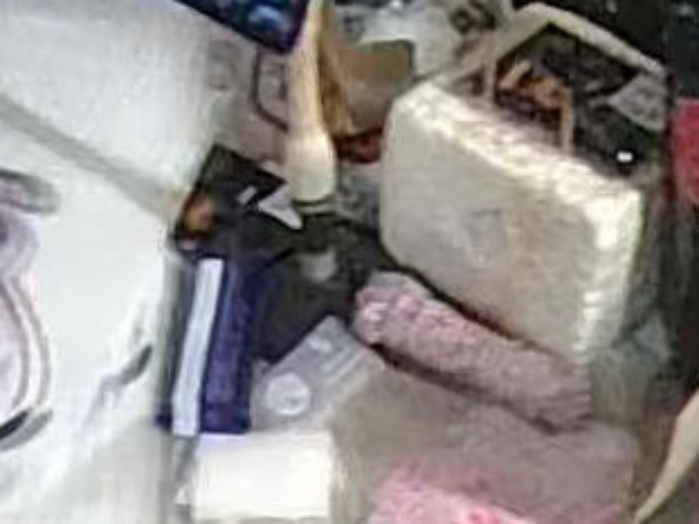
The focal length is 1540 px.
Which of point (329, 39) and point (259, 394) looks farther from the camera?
point (329, 39)

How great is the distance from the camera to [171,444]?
0.82 meters

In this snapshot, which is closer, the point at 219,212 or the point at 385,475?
the point at 385,475

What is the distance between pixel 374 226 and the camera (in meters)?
0.91

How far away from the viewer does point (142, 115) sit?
39.85 inches

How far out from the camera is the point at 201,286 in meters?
0.87

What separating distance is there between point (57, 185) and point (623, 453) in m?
0.38

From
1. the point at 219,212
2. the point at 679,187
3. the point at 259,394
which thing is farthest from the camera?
the point at 219,212

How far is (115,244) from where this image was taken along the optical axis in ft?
3.07

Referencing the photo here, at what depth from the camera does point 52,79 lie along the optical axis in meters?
1.04

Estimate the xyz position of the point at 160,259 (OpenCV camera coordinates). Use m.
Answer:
(-0.110, -0.002, 0.922)

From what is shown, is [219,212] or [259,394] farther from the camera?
[219,212]

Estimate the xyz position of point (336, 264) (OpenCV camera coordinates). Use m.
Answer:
(-0.007, 0.001, 0.878)

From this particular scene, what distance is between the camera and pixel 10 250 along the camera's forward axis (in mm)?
902

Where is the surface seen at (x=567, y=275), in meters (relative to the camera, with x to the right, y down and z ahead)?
(0.112, 0.007, 0.786)

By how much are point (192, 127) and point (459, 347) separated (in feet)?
0.88

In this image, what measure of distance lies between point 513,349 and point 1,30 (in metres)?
0.45

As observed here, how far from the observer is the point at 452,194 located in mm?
815

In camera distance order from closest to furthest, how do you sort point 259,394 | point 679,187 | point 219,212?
1. point 679,187
2. point 259,394
3. point 219,212

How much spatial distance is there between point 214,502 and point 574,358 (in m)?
0.20

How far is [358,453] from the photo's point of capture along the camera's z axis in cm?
81.3

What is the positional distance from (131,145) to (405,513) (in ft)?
1.08

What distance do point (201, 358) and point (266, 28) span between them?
0.24m
